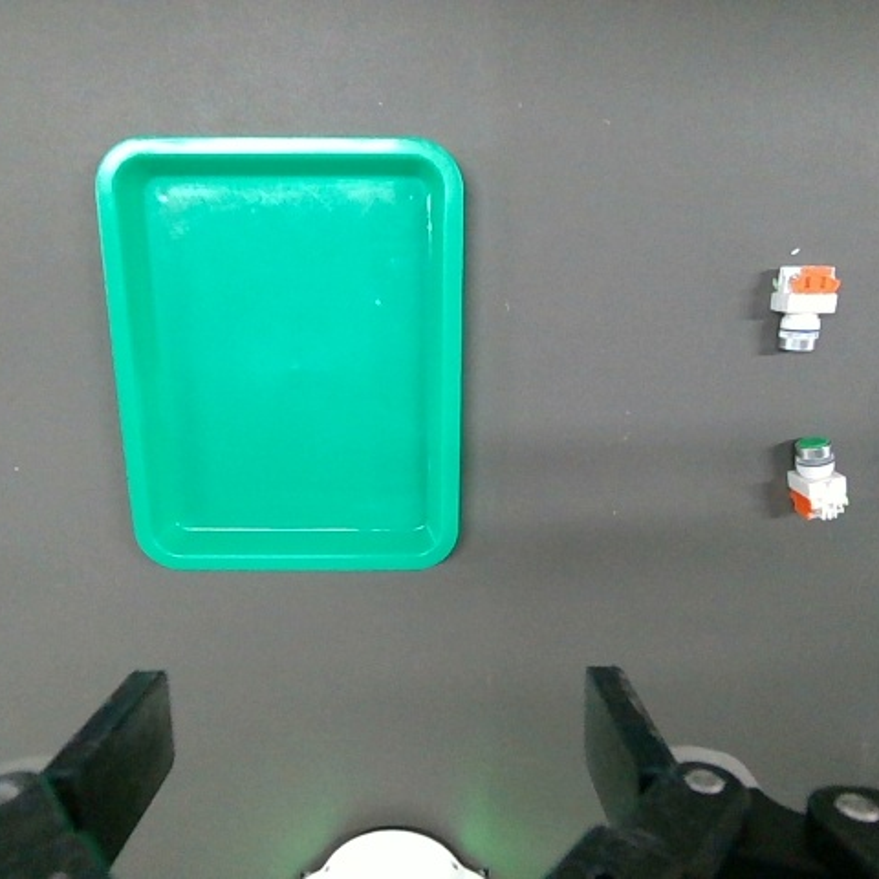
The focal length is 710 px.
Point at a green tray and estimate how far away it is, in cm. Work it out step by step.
Position in the image: (282, 348)
Endpoints: (280, 138), (280, 570)
Apparent size = 570 - 138 = 432 px
Actual size ~ 33.3 cm
Depth = focal length * actual size / apparent size = 710 * 33.3 / 432 = 54.7 cm
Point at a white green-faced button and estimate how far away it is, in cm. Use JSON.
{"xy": [815, 477], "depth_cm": 56.5}
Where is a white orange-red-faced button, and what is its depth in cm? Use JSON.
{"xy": [803, 303], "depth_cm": 53.1}
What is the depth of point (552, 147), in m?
0.525
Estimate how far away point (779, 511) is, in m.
0.605
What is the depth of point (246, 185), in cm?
52.9
